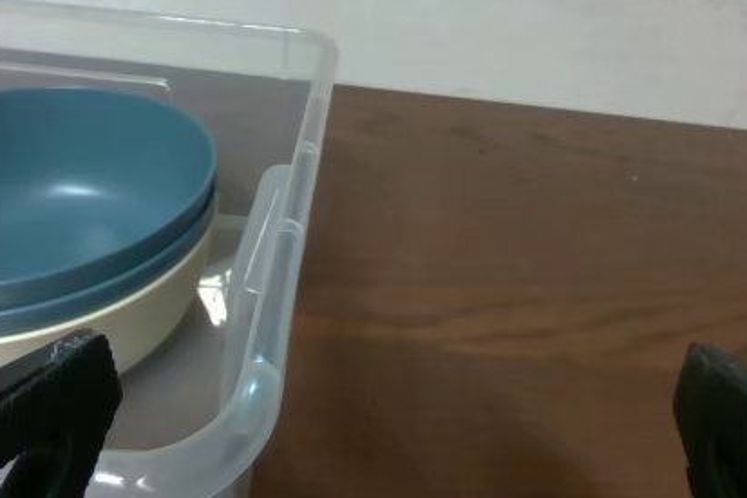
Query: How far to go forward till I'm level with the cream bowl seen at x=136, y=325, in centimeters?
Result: Something like 12.5 cm.
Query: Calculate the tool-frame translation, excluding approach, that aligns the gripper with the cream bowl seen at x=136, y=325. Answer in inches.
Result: Move the gripper 4.2 in left and 3.5 in down.
